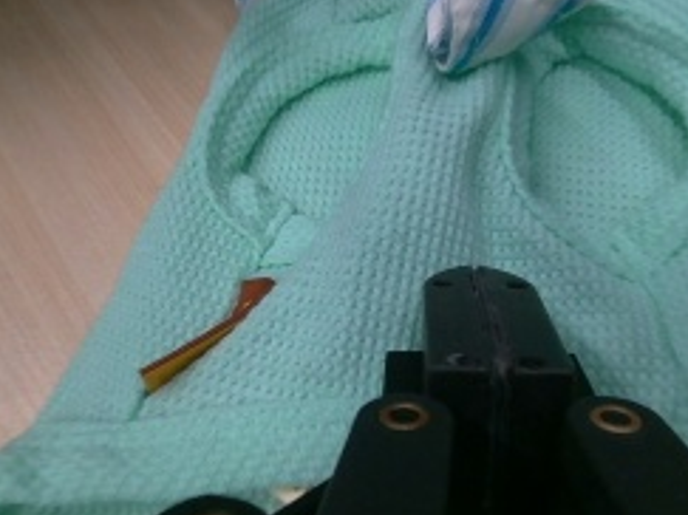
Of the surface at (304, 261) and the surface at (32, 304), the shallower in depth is the surface at (304, 261).
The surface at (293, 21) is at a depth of 6.8 inches.
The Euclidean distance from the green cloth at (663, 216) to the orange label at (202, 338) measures 3.5 inches.
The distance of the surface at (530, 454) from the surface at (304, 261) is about 2.3 inches.
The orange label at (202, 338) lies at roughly 4.4 inches from the camera.
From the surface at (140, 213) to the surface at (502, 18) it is 4.0 inches.
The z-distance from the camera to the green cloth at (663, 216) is 4.4 inches.
